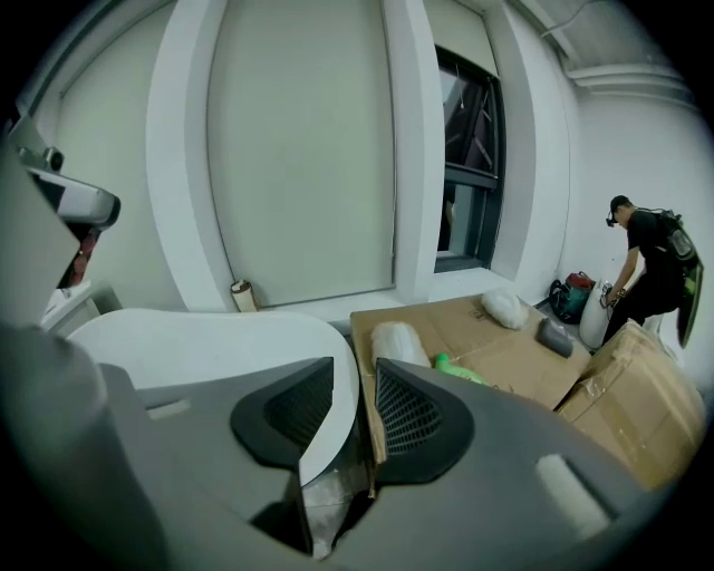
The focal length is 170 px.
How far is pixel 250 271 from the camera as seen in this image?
2.228 feet

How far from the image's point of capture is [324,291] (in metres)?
0.797

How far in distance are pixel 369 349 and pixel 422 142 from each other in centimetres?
70.5

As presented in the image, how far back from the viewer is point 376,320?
52.7 cm

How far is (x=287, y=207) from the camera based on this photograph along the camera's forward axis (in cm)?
61.2

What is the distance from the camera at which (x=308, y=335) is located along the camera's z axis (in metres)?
0.587

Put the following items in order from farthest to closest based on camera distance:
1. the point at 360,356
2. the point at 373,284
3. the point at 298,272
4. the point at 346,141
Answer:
1. the point at 373,284
2. the point at 298,272
3. the point at 346,141
4. the point at 360,356

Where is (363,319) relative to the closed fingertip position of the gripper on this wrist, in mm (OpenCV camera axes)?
(26, 73, 422)

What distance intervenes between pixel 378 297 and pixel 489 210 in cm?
107.0

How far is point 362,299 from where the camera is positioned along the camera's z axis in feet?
2.758

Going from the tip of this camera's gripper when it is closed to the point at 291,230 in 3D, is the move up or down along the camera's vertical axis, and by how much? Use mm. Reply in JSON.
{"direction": "up", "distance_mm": 258}

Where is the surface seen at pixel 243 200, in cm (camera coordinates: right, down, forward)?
(-45.0, -31.7, 55.8)

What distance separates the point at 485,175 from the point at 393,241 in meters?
0.851

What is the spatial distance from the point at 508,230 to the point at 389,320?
1118 mm

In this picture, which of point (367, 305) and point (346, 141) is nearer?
point (346, 141)

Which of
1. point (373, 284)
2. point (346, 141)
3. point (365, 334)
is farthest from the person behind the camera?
point (373, 284)

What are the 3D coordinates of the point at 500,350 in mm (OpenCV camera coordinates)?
(410, 203, 375)

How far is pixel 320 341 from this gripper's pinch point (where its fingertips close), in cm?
49.5

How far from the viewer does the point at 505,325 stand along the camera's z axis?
1.433 ft

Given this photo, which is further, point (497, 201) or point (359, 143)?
point (497, 201)

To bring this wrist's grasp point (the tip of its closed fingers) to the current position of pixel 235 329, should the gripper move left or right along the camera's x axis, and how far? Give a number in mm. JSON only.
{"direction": "left", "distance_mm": 471}

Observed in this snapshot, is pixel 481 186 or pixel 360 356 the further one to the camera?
pixel 481 186

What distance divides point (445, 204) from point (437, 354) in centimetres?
110.8

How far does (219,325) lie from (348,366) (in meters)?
0.549

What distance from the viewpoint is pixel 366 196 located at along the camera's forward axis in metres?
0.661

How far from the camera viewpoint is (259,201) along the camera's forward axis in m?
0.576

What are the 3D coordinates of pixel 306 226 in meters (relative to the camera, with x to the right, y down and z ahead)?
(-0.209, -0.219, 0.660)
